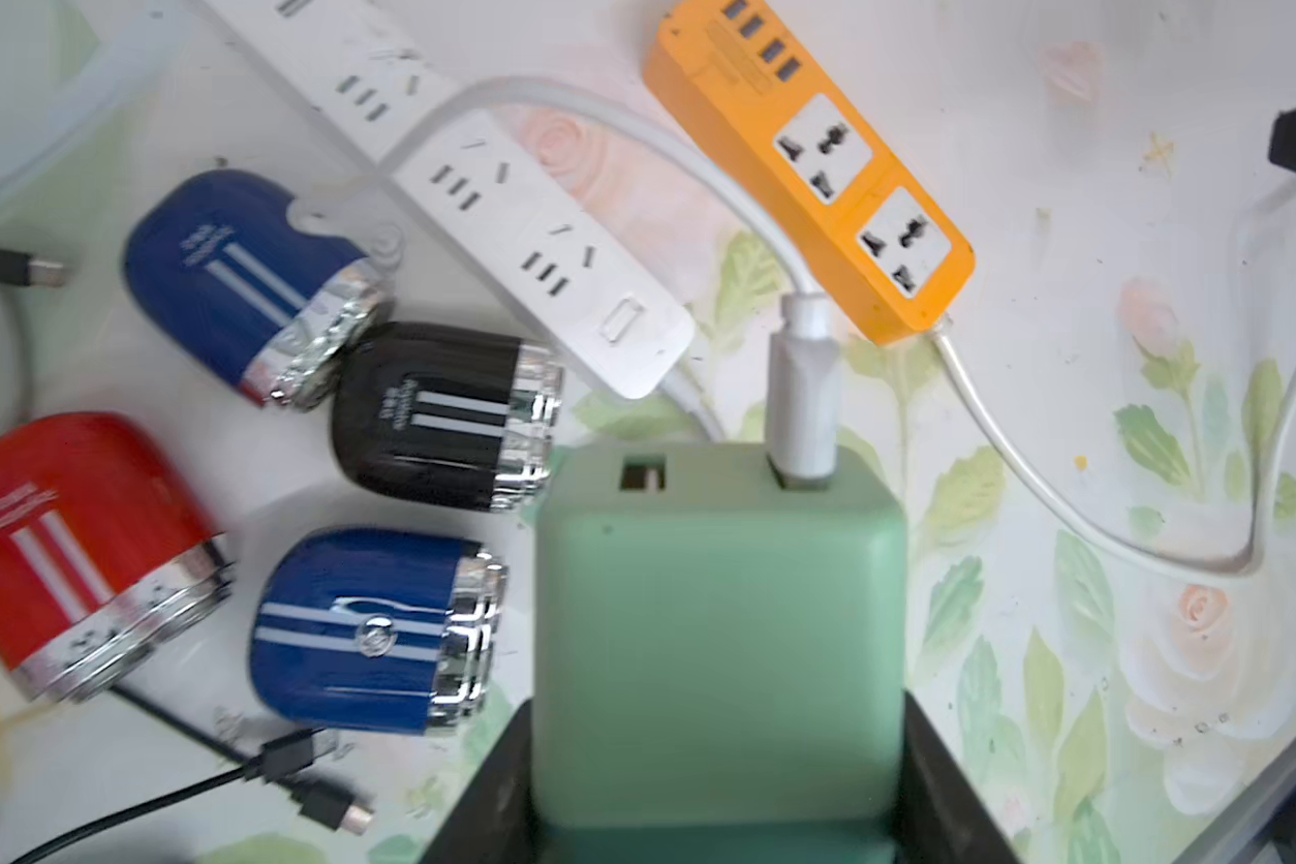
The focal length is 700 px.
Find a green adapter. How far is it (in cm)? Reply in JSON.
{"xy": [716, 586], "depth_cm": 7.5}
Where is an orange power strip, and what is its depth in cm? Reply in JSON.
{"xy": [731, 69], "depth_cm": 27.8}
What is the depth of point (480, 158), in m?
0.245
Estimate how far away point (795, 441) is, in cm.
8.3
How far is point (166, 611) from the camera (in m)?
0.194
